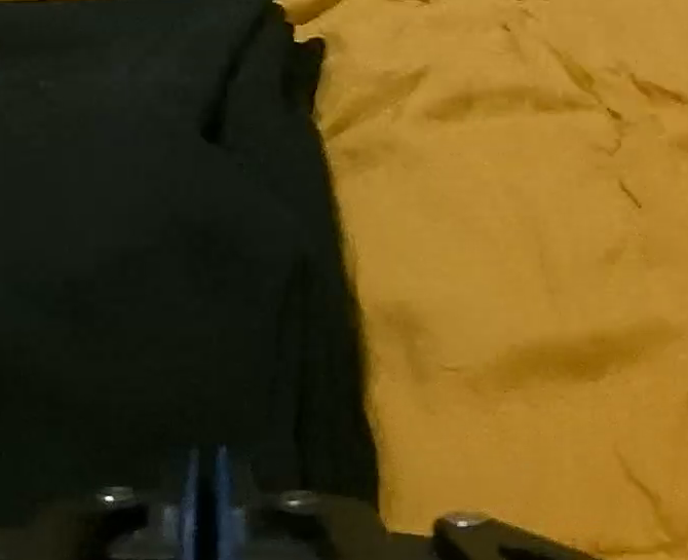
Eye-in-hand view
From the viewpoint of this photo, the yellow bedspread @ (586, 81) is 307 millimeters away.
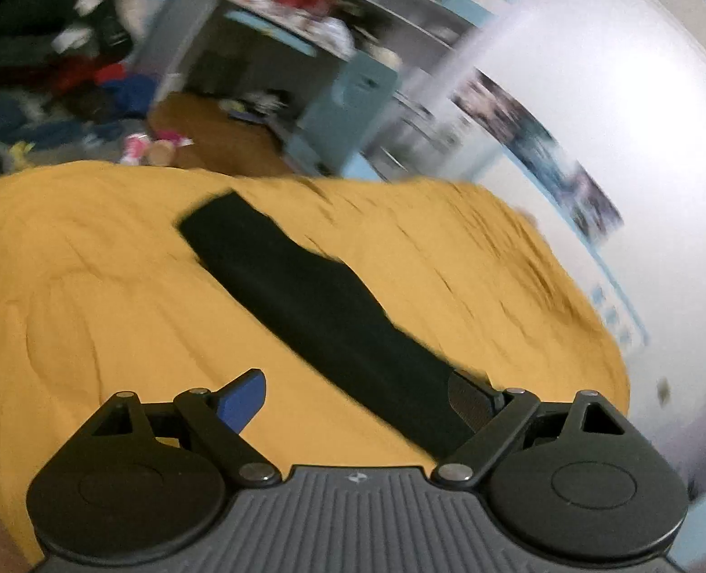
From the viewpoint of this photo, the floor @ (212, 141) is 1540 millimeters away.
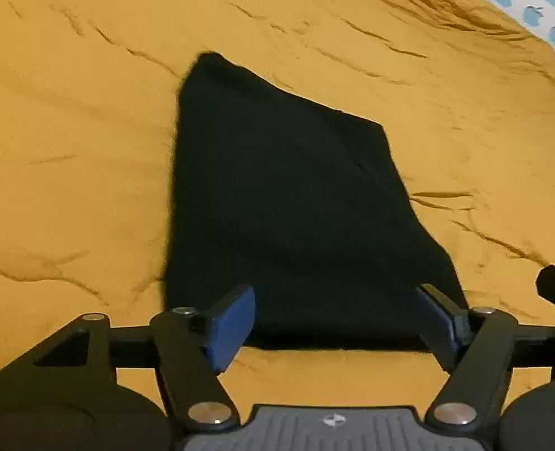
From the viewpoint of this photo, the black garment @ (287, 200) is 393 millimeters away.
